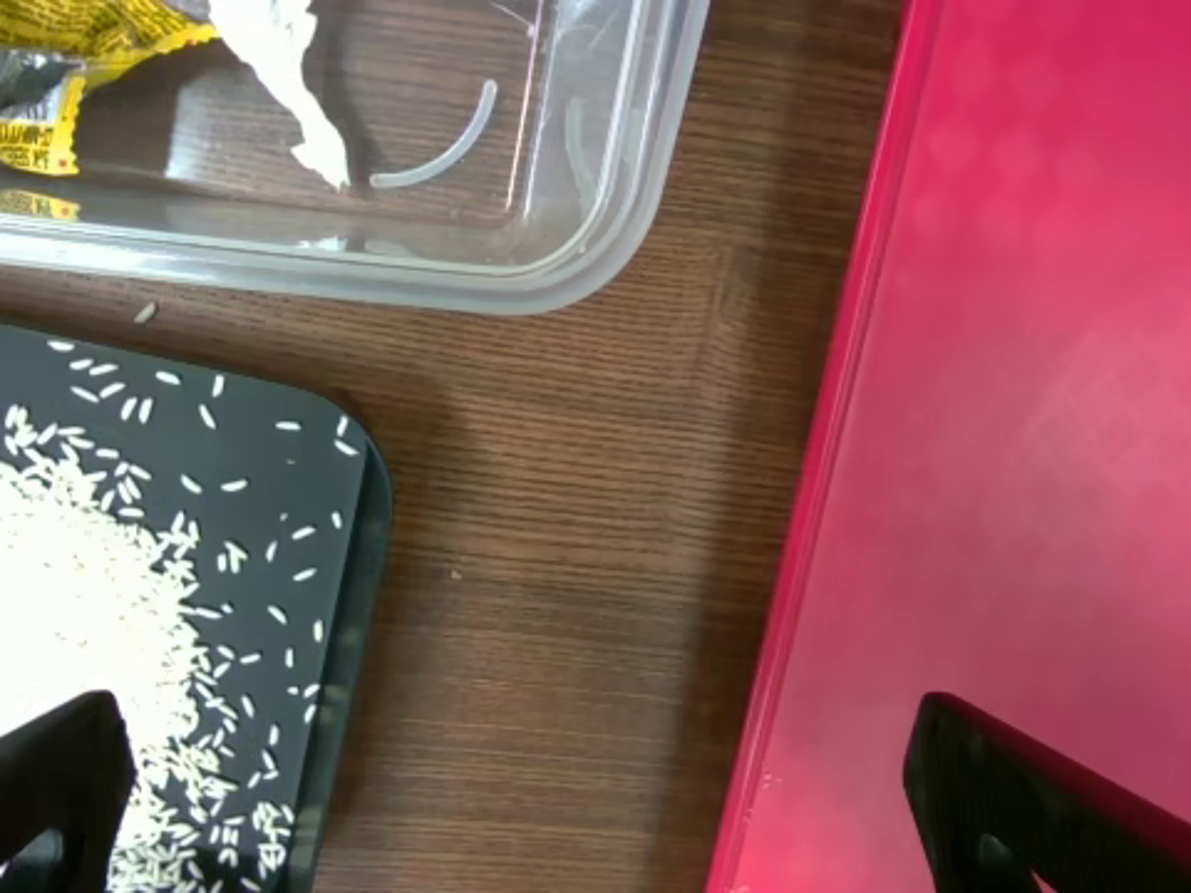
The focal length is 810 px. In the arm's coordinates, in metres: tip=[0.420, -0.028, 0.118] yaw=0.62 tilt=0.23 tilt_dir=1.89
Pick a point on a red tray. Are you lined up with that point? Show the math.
Red tray: at (1050, 561)
Spot straight below the gripper: (488, 463)
Gap right in the picture ≈ 0.169 m
Gap up in the picture ≈ -0.031 m
Picture right, in the arm's axes = (cos(yaw), sin(yaw)) = (cos(0.62), sin(0.62)) = (0.814, 0.581)
Picture up, in the arm's axes = (-sin(yaw), cos(yaw)) = (-0.581, 0.814)
Move = gap right × picture right + gap up × picture up = 0.169 × (0.814, 0.581) + (-0.031) × (-0.581, 0.814) = (0.156, 0.073) m
New position = tip + move = (0.420, -0.028) + (0.156, 0.073) = (0.576, 0.045) m
Distance to move = √(0.156² + 0.073²) = 0.172 m
Lined up (within 0.02 m)? 0.172 ≥ 0.02, so no
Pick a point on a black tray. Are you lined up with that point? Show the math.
Black tray: at (316, 475)
Spot straight below the gripper: (488, 463)
Gap right in the picture ≈ -0.046 m
Gap up in the picture ≈ -0.002 m
Picture right, in the arm's axes = (cos(yaw), sin(yaw)) = (cos(0.62), sin(0.62)) = (0.814, 0.581)
Picture up, in the arm's axes = (-sin(yaw), cos(yaw)) = (-0.581, 0.814)
Move = gap right × picture right + gap up × picture up = -0.046 × (0.814, 0.581) + (-0.002) × (-0.581, 0.814) = (-0.036, -0.028) m
New position = tip + move = (0.420, -0.028) + (-0.036, -0.028) = (0.384, -0.056) m
Distance to move = √((-0.036)² + (-0.028)²) = 0.046 m
Lined up (within 0.02 m)? 0.046 ≥ 0.02, so no
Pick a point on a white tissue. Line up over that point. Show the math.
White tissue: at (271, 45)
Spot straight below the gripper: (488, 463)
Gap right in the picture ≈ -0.050 m
Gap up in the picture ≈ 0.101 m
Picture right, in the arm's axes = (cos(yaw), sin(yaw)) = (cos(0.62), sin(0.62)) = (0.814, 0.581)
Picture up, in the arm's axes = (-sin(yaw), cos(yaw)) = (-0.581, 0.814)
Move = gap right × picture right + gap up × picture up = -0.050 × (0.814, 0.581) + 0.101 × (-0.581, 0.814) = (-0.099, 0.053) m
New position = tip + move = (0.420, -0.028) + (-0.099, 0.053) = (0.321, 0.025) m
Distance to move = √((-0.099)² + 0.053²) = 0.112 m
Lined up before moving (within 0.02 m)? 0.112 ≥ 0.02, so no
